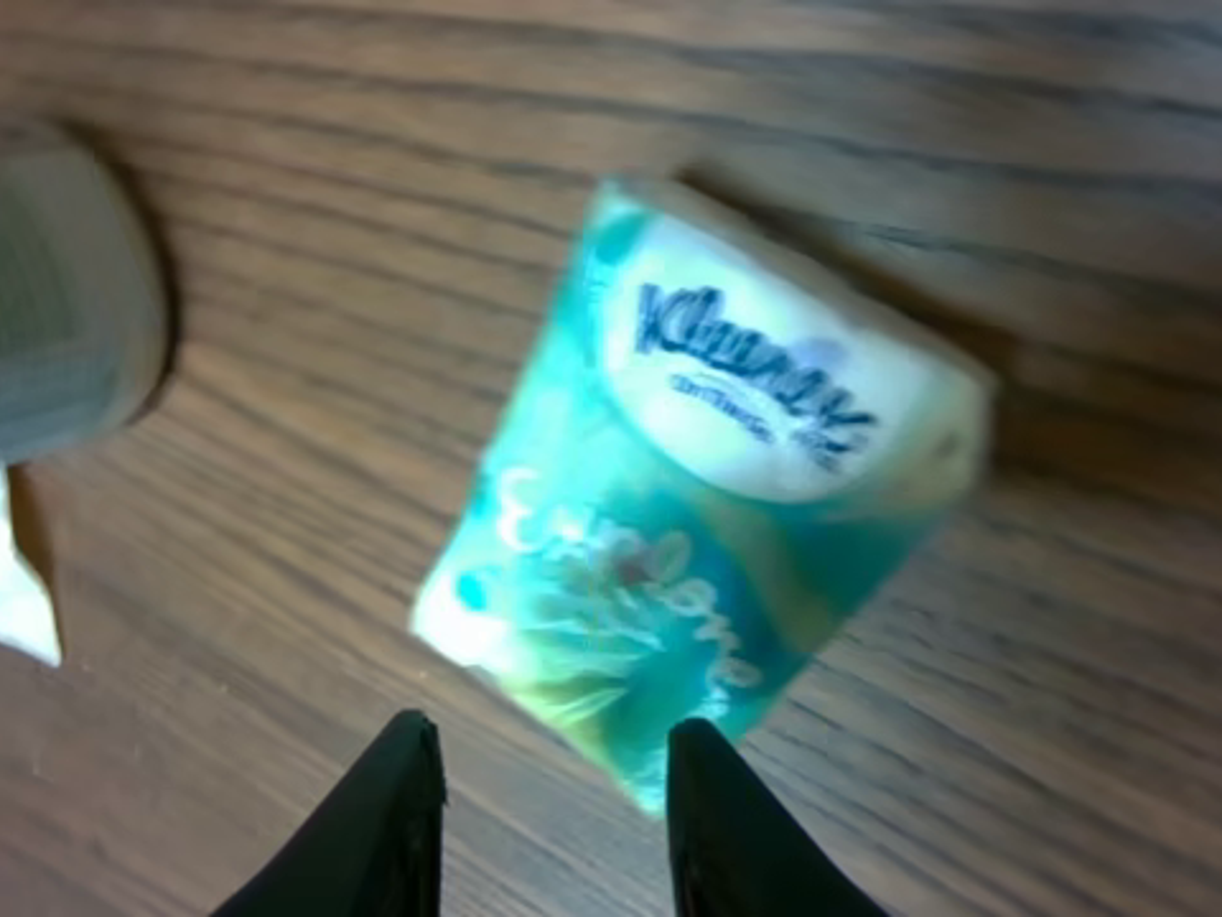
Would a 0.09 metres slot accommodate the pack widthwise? yes
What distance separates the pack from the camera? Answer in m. 0.094 metres
